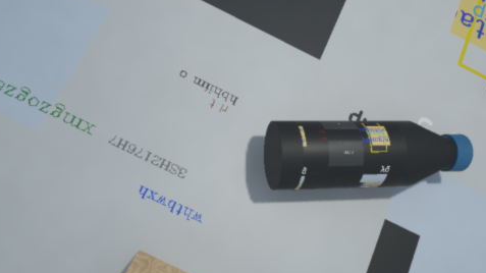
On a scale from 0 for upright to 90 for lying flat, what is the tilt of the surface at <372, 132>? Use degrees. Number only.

66

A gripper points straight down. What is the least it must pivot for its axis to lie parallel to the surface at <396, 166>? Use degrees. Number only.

56

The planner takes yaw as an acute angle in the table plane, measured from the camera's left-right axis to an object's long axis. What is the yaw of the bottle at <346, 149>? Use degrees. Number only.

3

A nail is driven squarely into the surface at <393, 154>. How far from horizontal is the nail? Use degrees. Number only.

76

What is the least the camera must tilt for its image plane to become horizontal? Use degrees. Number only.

19

